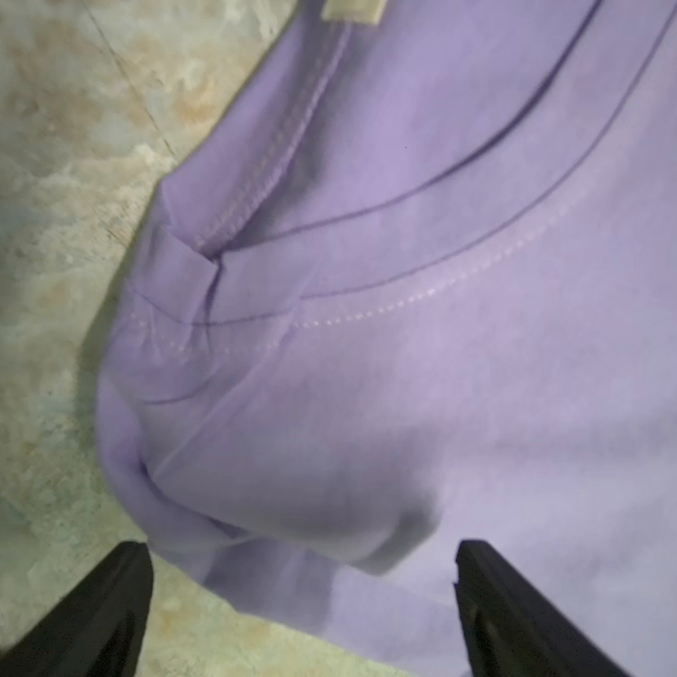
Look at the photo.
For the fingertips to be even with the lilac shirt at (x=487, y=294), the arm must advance 3.3 cm.
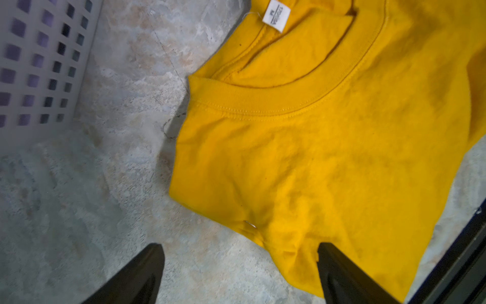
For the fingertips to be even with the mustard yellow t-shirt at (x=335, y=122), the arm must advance 7.2 cm.
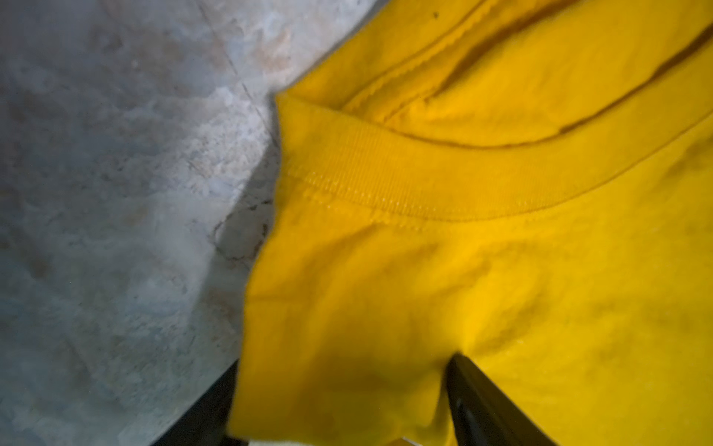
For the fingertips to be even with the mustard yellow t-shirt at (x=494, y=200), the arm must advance 1.2 cm.
